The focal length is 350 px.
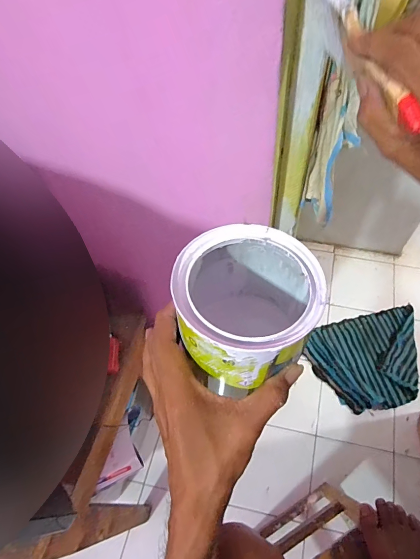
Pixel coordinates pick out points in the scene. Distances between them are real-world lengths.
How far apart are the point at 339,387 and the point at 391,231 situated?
0.832 m

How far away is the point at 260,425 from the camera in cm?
23.7

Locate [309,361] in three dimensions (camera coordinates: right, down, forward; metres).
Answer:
(0.431, 0.354, 1.415)

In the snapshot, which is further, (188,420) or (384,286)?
(384,286)

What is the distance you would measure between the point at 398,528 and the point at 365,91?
0.644 metres

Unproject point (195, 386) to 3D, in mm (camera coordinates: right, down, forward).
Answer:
(-8, 76, 241)

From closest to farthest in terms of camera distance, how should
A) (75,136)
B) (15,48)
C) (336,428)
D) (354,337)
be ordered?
(15,48) < (75,136) < (336,428) < (354,337)

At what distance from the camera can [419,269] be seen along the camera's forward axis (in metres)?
1.624

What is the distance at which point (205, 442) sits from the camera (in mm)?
234

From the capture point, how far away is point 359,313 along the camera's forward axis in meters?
1.522

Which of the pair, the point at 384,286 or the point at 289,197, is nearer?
the point at 289,197

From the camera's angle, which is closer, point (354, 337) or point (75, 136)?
point (75, 136)

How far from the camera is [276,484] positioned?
1.212 m

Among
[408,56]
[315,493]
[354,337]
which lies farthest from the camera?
[354,337]

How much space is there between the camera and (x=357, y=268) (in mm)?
1630

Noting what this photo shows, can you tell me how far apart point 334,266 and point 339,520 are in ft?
3.542

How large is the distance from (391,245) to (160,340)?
172.2 centimetres

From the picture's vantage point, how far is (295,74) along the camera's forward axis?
1.236 feet

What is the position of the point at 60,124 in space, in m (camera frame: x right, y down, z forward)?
(-0.205, -0.216, 0.538)

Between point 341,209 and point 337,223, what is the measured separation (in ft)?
0.238

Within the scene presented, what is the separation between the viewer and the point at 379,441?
1209 millimetres

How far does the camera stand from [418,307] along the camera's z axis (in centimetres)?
149.8

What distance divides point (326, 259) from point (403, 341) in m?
0.528
